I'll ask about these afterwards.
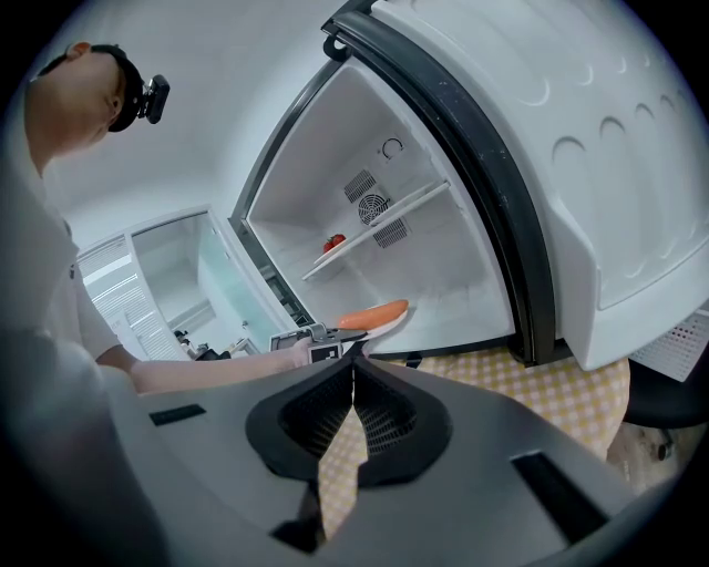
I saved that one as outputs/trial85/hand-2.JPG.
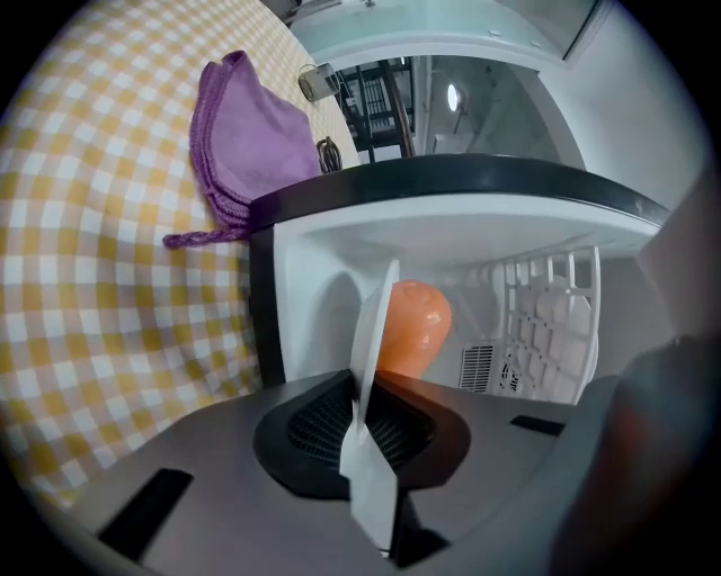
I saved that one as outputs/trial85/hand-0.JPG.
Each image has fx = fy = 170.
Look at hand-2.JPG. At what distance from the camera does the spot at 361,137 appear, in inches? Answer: Depth: 10.2 inches.
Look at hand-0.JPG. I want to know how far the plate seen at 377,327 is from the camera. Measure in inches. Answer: 3.6 inches from the camera.
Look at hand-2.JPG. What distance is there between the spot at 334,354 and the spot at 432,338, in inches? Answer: Estimated: 6.1 inches.
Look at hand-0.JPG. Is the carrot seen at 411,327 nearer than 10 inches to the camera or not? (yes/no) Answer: yes
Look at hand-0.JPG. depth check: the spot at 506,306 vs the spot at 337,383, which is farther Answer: The farther one is the spot at 506,306.
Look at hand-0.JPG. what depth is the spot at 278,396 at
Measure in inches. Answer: It's roughly 2.6 inches from the lens.
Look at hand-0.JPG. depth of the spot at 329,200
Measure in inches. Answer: 2.7 inches, roughly.
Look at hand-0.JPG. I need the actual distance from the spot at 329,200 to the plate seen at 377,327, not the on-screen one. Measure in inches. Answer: About 2.7 inches, straight-line.
